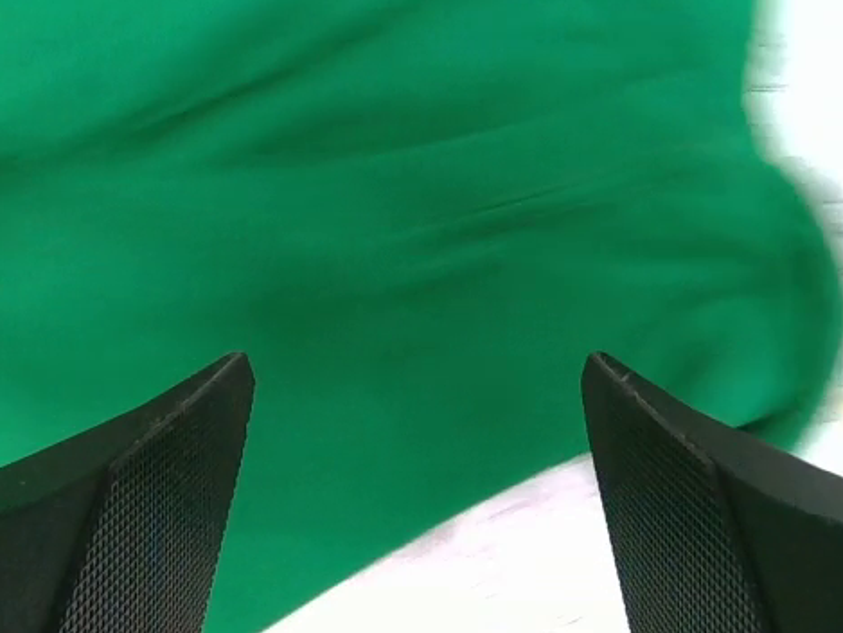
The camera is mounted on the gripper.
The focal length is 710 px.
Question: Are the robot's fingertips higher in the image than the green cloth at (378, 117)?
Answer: no

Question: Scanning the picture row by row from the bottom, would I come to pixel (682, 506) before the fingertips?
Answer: yes

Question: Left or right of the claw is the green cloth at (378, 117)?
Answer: left

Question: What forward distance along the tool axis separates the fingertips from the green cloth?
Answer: around 0.079 meters

